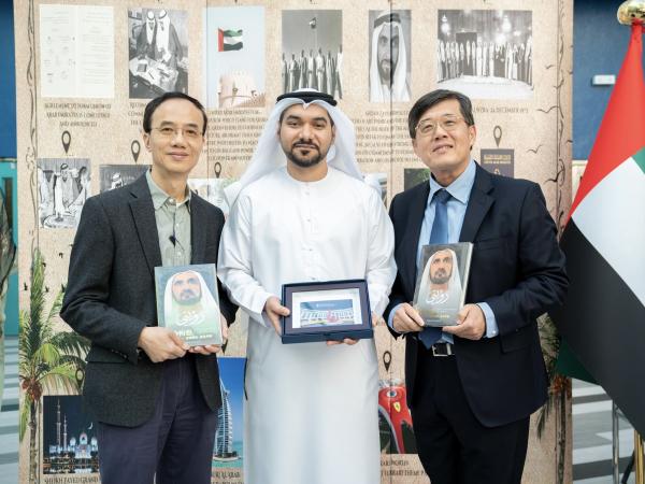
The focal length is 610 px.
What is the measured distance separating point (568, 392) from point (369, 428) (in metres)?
1.90

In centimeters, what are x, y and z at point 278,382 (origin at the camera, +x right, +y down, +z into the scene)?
(-19, 62, 271)

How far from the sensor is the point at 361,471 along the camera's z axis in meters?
2.74

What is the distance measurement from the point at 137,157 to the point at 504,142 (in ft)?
8.00

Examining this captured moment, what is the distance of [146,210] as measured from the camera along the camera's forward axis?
2393mm

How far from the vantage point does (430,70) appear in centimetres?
403

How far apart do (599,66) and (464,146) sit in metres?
9.30

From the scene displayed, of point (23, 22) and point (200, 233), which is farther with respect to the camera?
point (23, 22)

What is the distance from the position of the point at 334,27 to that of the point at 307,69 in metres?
0.32

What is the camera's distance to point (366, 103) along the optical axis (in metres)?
4.05

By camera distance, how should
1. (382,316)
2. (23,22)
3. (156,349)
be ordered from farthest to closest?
(23,22) > (382,316) > (156,349)

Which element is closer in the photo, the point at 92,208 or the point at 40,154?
the point at 92,208

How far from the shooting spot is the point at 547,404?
4.02 meters

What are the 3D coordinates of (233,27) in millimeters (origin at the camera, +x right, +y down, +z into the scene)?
(-587, -1420, 4055)

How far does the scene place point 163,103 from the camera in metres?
2.49

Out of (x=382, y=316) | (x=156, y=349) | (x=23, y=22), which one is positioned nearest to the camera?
(x=156, y=349)

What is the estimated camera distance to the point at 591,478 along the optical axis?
483 centimetres

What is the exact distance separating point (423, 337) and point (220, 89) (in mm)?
2379

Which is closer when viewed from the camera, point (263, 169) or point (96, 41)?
point (263, 169)

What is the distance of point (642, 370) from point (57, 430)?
11.7 feet

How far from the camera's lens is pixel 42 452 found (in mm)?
4035

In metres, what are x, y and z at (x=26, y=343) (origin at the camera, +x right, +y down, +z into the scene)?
(-1.96, 0.67, 4.05)

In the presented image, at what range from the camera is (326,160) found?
2.96 metres
